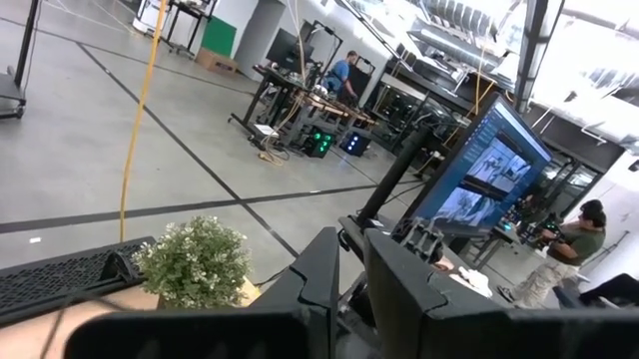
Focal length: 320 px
Give me the range from the camera to pixel (62, 144). Use a full sentence. Answer: The range from the camera to pixel (62, 144) is 2.30 m.
Distance from pixel (588, 32) to pixel (62, 144)? Use a full sentence. Answer: From pixel (62, 144) to pixel (588, 32) it is 4.79 m.
So how far away from us is pixel (581, 89) in this picture? Use a full sentence. Answer: Pixel (581, 89) is at a depth of 3.62 m.
